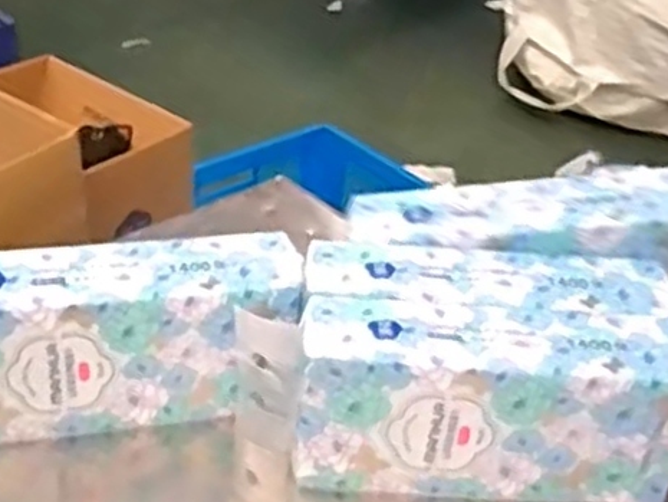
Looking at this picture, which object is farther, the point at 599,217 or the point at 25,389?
the point at 599,217

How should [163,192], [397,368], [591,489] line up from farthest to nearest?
[163,192] → [591,489] → [397,368]

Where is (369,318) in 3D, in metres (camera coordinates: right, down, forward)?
(0.031, 0.059, 0.841)

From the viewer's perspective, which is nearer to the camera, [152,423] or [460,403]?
[460,403]

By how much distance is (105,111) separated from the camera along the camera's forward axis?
63.14 inches

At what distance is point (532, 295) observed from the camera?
0.884 meters

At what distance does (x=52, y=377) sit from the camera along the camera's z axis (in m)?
0.856

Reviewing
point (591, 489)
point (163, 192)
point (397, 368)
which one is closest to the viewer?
point (397, 368)

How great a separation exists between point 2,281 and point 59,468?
203 millimetres

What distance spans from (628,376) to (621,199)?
0.724 feet

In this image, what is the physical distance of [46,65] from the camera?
162.0cm

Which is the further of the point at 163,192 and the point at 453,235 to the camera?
the point at 163,192

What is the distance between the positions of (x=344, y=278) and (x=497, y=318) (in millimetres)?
144

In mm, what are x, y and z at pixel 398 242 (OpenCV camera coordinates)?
(63, -8, 943)

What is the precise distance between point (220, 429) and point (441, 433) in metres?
0.230

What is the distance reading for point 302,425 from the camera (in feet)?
2.761

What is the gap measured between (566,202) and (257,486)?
16.51 inches

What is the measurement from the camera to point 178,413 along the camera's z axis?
3.020ft

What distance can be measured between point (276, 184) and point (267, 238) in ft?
1.148

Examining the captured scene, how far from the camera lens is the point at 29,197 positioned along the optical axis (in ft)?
3.840

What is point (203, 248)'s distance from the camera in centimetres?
90.2

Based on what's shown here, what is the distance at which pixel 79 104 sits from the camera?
162.2 cm

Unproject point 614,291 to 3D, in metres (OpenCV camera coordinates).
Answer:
(0.260, 0.037, 0.902)
